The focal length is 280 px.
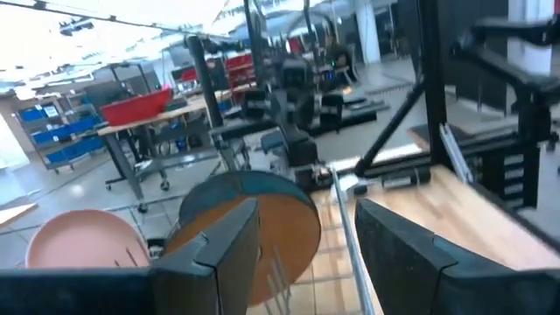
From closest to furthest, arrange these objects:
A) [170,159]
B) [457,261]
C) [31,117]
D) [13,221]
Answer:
[457,261] → [13,221] → [170,159] → [31,117]

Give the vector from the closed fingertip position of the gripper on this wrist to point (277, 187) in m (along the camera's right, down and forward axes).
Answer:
(-0.016, 0.015, 0.244)

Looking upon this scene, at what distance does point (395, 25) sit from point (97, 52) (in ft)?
14.502

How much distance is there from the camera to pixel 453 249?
0.066 metres

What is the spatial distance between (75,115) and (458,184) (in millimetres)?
5503

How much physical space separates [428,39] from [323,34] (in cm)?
367.2

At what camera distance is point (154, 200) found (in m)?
3.306

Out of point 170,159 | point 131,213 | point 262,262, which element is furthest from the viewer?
point 170,159

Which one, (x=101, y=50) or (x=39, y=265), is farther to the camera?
(x=101, y=50)

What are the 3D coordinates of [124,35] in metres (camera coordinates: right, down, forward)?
(-2.312, -1.829, 4.108)

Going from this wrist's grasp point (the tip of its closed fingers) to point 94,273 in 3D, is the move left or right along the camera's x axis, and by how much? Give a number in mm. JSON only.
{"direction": "left", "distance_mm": 33}

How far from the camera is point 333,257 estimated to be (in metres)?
0.518

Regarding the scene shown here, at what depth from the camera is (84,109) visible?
4562 millimetres

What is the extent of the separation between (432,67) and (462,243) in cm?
45.8

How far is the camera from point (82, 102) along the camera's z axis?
178.47 inches

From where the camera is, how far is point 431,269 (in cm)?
6.1

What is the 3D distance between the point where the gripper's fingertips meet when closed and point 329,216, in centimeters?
54.8

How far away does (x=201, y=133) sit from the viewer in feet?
12.530

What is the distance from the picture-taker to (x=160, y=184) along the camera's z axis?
3.699 metres

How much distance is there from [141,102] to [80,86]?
281.8 cm

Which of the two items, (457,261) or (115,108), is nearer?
(457,261)

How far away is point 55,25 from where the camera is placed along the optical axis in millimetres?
4032

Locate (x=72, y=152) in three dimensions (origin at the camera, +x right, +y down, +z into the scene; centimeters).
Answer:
(-350.0, -12.9, 466.5)

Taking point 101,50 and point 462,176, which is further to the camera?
point 101,50

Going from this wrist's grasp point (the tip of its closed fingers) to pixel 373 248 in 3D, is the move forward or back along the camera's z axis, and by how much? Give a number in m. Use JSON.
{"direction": "back", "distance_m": 0.020}

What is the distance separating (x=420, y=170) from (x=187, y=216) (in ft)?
1.851

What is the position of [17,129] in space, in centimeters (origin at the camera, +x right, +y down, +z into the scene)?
(-424.7, -50.3, 449.8)
